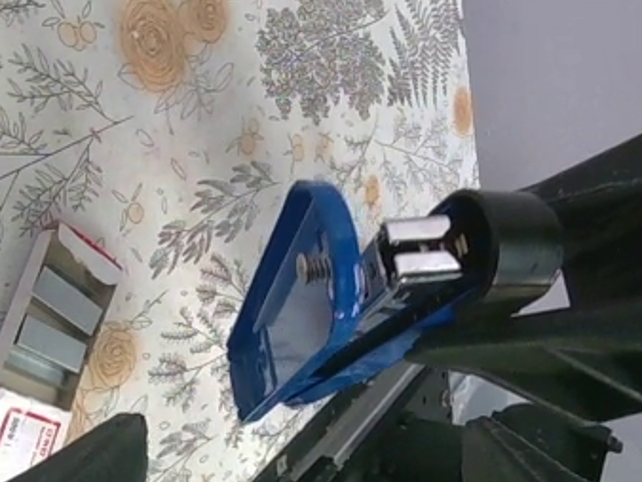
- depth difference (the point at column 42, row 8 farther than the point at column 483, row 285): 12.1 cm
- the point at column 397, row 183 z distance from camera: 55.0 cm
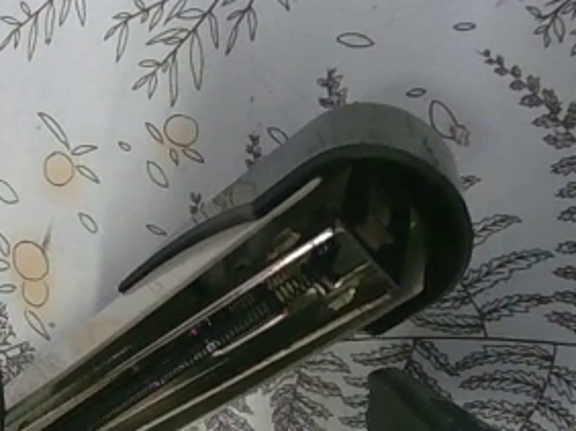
- the point at column 519, row 393 z distance from camera: 14.6 cm
